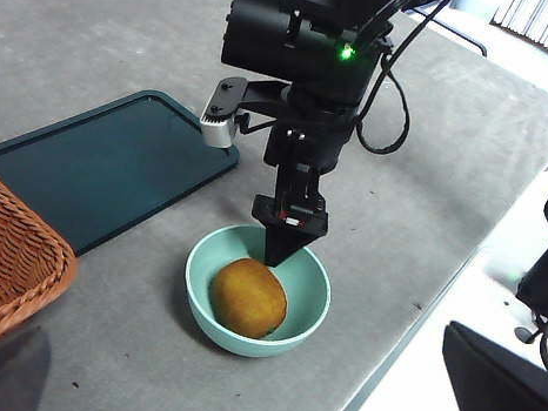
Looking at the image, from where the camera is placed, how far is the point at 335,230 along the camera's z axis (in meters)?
0.579

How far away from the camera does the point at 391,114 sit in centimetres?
78.1

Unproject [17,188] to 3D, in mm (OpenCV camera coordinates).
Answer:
(-247, -16, 505)

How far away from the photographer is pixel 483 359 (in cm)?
10.5

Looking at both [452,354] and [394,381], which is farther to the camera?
[394,381]

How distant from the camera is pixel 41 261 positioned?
0.398 m

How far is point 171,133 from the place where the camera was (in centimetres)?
62.3

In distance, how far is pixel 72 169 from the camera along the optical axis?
21.31 inches

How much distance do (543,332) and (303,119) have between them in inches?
13.00

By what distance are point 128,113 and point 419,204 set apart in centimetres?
36.3

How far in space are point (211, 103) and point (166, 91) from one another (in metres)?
0.285

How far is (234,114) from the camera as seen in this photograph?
42.0cm

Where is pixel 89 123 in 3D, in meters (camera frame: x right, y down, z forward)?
(-0.209, -0.093, 0.598)

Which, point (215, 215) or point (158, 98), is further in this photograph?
point (158, 98)

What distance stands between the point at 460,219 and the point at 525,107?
0.360 m

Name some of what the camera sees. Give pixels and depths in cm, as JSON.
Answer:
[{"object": "plate", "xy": [104, 163], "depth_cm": 55.8}]

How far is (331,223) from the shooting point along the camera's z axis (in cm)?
58.5

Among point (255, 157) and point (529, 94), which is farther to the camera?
point (529, 94)
